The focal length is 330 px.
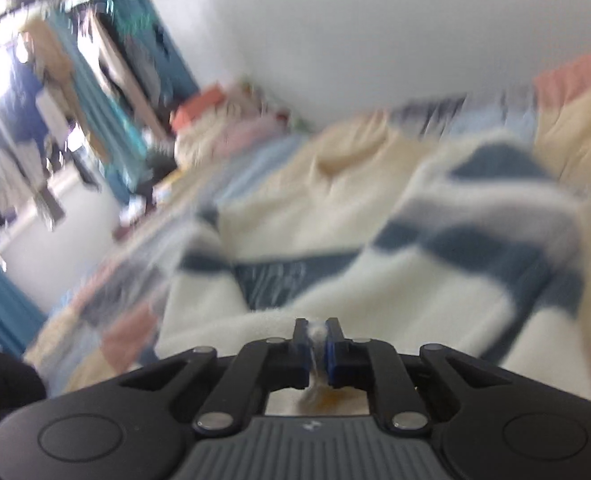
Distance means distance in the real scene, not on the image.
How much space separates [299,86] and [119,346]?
1.801 meters

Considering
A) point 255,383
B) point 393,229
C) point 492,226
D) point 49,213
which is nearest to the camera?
point 255,383

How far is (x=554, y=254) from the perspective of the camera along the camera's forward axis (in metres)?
0.152

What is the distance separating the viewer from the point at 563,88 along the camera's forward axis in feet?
1.176

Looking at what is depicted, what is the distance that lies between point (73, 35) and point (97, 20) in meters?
0.189

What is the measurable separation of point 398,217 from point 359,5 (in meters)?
1.545

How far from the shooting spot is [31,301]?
6.260 feet

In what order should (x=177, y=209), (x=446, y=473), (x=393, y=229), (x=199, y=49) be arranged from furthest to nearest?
(x=199, y=49), (x=177, y=209), (x=393, y=229), (x=446, y=473)

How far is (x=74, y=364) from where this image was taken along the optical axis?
1.577 ft

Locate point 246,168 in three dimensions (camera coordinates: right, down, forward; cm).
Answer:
(-13.0, -19.0, 87.2)

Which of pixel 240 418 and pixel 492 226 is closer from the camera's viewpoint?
pixel 240 418

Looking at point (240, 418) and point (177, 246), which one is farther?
point (177, 246)

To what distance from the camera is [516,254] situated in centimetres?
17.2

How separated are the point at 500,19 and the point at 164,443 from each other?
1639mm

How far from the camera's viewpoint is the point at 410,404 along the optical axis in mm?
60

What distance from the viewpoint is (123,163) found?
5.079 ft

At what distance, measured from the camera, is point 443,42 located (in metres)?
1.233

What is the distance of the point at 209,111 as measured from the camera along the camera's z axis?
6.578ft

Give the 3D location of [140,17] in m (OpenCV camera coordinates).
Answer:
(-0.989, -1.387, 1.569)

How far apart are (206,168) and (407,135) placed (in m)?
0.794

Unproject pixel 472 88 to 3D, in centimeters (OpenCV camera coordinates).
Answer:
(82.5, -72.2, 129.8)

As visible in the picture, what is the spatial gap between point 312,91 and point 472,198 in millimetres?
1805

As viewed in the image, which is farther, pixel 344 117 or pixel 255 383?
pixel 344 117
